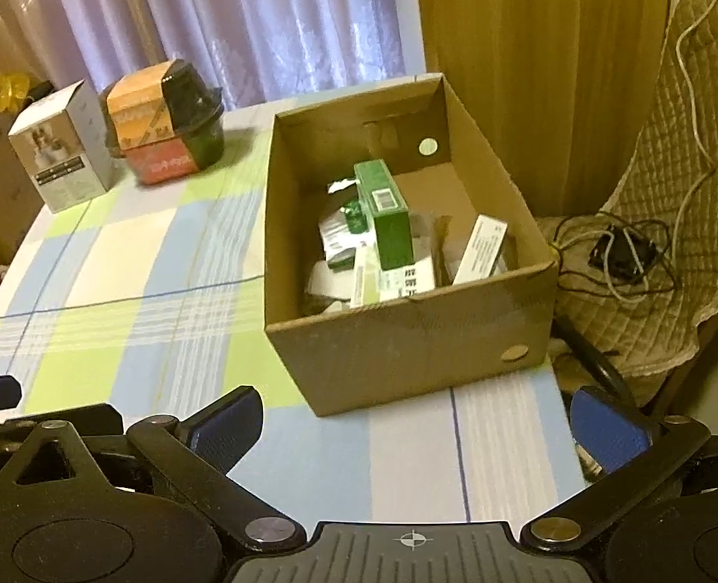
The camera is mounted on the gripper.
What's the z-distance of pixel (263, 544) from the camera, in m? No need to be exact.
about 0.06 meters
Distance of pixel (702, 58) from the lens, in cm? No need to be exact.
about 57 centimeters
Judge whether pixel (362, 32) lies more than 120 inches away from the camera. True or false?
false
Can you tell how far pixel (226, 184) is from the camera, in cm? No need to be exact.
about 70 centimeters
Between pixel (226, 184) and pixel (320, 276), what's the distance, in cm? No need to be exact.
about 30 centimeters
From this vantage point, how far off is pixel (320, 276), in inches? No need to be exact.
about 19 inches
